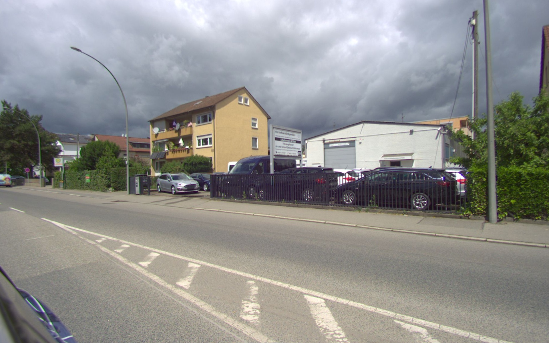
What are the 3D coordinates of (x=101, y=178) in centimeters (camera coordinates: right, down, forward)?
(-1486, 68, 2510)

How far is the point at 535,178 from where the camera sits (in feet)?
24.3

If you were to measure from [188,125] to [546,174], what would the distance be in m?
34.4

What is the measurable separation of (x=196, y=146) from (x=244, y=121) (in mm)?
6905

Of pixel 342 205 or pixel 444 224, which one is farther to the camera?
pixel 342 205

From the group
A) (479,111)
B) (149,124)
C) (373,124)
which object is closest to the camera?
(479,111)

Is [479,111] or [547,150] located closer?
[547,150]

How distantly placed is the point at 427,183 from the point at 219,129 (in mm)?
27573

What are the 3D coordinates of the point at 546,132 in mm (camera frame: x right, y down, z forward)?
(8037, -1076, 8292)

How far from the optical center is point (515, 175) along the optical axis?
767 cm

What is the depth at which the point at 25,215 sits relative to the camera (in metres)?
11.0

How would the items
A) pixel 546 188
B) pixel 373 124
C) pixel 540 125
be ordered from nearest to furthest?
pixel 546 188, pixel 540 125, pixel 373 124

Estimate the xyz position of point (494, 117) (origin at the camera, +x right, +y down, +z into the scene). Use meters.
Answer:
(6.17, -1.43, 7.85)

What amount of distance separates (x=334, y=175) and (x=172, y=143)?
34.5m

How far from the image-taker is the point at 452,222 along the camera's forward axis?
313 inches

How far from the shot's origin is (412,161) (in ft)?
92.4

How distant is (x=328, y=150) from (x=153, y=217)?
26770 millimetres

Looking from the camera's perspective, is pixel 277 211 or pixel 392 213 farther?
pixel 277 211

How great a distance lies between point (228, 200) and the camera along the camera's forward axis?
14.6 m

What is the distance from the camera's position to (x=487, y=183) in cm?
811

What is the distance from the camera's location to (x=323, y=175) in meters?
11.6

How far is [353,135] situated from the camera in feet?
105

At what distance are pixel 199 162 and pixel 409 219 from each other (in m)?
26.1
